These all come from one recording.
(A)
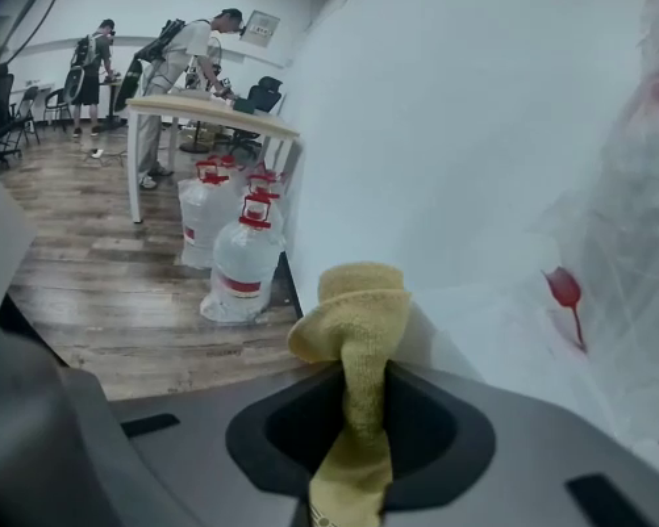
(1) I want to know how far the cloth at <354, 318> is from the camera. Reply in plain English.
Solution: Looks like 9.7 centimetres.
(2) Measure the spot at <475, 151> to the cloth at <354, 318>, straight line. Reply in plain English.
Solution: Best guess: 40.2 centimetres.
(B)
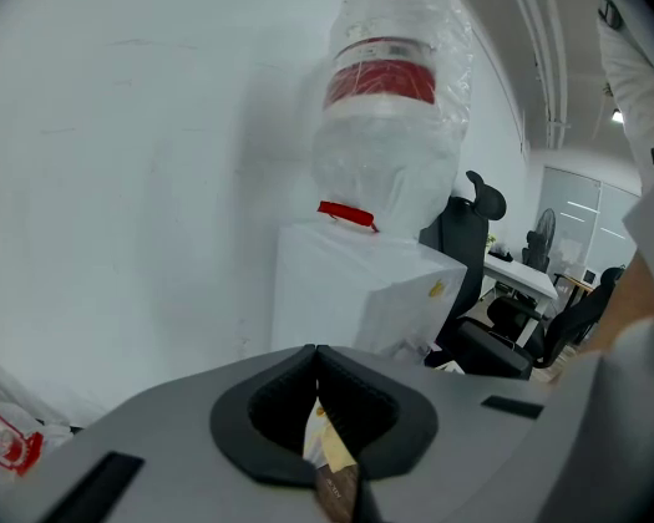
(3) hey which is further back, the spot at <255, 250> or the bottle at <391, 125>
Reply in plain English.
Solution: The spot at <255, 250> is farther.
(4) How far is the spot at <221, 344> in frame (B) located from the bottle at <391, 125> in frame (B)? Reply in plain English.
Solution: roughly 54.2 centimetres
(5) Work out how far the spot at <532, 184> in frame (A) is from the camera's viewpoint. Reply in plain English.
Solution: About 20.1 centimetres.
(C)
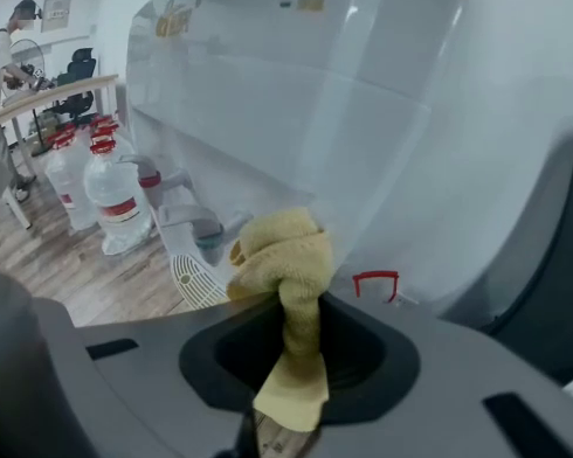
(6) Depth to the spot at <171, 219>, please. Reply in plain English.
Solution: 10.5 centimetres.
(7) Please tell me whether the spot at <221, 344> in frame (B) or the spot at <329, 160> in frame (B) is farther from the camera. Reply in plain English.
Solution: Looks like the spot at <221, 344> in frame (B).
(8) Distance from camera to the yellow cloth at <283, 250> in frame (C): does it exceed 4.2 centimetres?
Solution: yes
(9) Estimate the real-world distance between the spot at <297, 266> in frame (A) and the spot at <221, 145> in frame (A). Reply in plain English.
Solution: 276.2 centimetres or so.
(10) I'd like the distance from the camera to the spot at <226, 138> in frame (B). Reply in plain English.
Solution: Around 26.1 centimetres.
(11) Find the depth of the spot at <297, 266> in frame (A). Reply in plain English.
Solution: It's about 103.3 centimetres away.
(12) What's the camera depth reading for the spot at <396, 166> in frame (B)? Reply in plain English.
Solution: Looks like 20.6 centimetres.
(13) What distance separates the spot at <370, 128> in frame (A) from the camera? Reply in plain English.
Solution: It's roughly 58.8 centimetres from the lens.
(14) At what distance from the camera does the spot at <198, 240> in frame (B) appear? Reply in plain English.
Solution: 30.0 centimetres from the camera.
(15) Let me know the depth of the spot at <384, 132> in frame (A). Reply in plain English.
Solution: It's roughly 52.3 centimetres from the lens.
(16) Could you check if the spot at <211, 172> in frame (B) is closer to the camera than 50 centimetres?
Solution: yes
